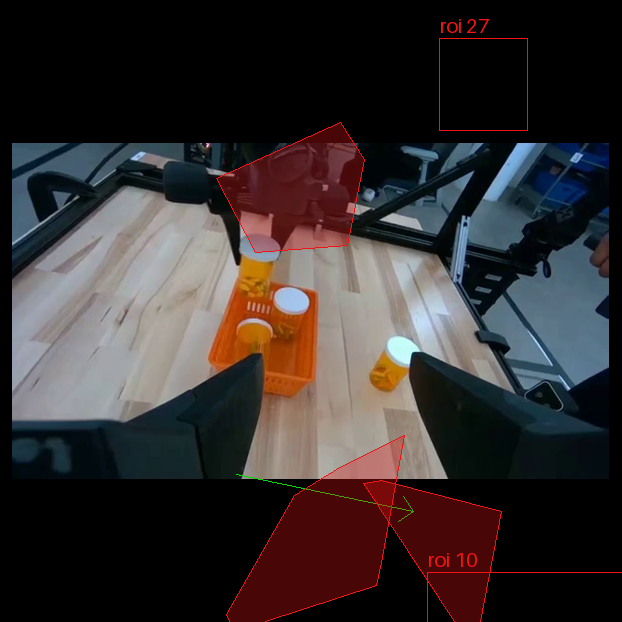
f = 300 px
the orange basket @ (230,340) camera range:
37.0 cm
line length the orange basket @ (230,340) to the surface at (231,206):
15.7 cm
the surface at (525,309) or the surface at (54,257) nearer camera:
the surface at (54,257)
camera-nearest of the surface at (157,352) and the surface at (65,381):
the surface at (65,381)
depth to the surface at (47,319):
35.5 cm
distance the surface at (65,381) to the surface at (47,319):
9.8 cm
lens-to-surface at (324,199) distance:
32.1 cm
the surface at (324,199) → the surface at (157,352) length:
26.3 cm
